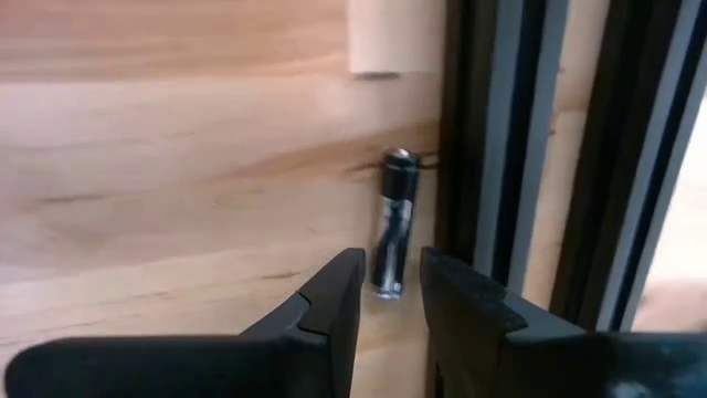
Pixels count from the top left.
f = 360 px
(1) What size is the small dark battery along its longest edge? No need to be exact.
Solution: around 5 cm
(2) How much is the distance from the small dark battery located at (401, 161) to the black frame rail located at (652, 67)? No need to be exact.
Solution: Approximately 8 cm.
